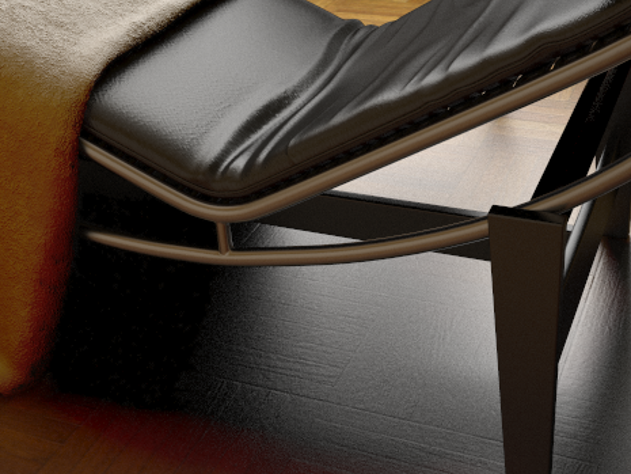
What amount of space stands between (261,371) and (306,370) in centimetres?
6

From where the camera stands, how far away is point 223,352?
1641mm

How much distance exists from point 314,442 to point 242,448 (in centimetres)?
9

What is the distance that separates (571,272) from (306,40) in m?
0.51

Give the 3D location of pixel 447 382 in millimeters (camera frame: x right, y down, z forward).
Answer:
(163, 178, 1575)

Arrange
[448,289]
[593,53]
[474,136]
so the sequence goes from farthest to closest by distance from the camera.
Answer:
1. [474,136]
2. [448,289]
3. [593,53]

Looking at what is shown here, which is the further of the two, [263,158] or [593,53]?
[263,158]

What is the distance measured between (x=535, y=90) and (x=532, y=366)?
298 millimetres

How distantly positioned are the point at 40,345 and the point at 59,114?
0.30 meters

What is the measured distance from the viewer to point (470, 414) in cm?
152

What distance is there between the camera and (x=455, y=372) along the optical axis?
1591 mm

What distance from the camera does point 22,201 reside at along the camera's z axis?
1.44 m

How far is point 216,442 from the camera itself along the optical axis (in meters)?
1.48

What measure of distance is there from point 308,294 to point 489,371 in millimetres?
299

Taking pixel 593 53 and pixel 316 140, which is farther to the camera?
pixel 316 140

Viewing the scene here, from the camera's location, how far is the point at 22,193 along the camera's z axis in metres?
1.44

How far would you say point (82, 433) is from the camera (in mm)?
1498

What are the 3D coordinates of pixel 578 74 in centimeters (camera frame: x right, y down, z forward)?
(25, -16, 116)

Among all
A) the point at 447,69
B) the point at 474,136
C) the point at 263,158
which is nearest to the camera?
the point at 447,69

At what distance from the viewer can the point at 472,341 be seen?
165cm

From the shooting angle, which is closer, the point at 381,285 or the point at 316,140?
the point at 316,140

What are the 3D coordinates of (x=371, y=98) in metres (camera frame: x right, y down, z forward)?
(0.06, -0.15, 1.31)

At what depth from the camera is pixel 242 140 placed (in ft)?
4.82
